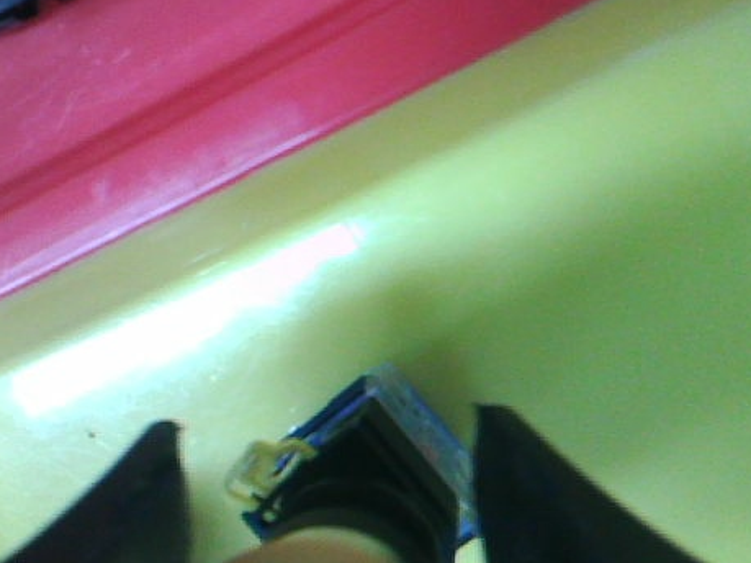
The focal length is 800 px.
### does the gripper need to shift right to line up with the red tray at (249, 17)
No.

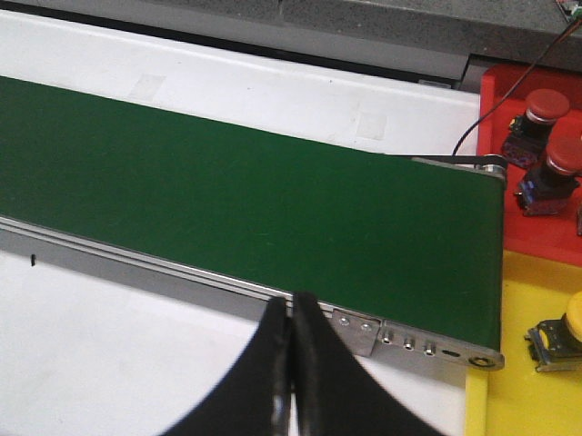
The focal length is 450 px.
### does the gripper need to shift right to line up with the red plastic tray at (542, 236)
Yes.

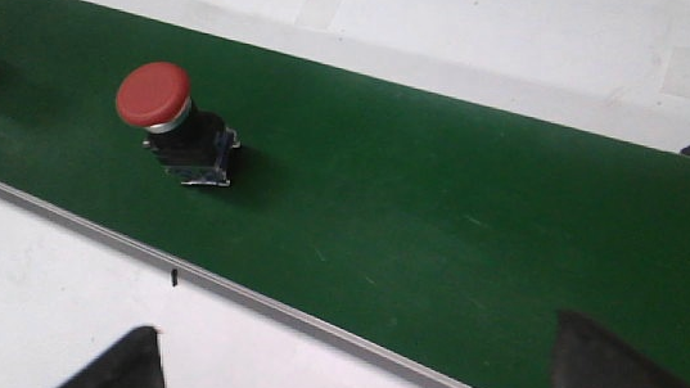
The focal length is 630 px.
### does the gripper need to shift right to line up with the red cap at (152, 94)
No.

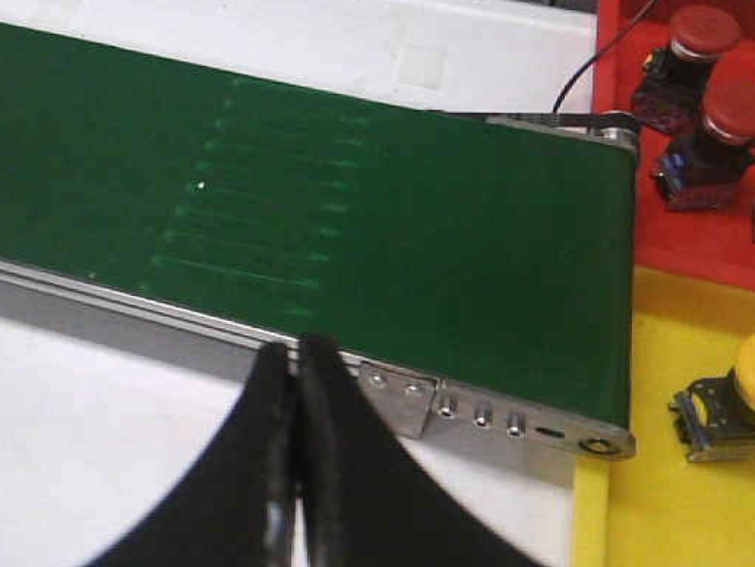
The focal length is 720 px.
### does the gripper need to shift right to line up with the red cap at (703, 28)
Yes.

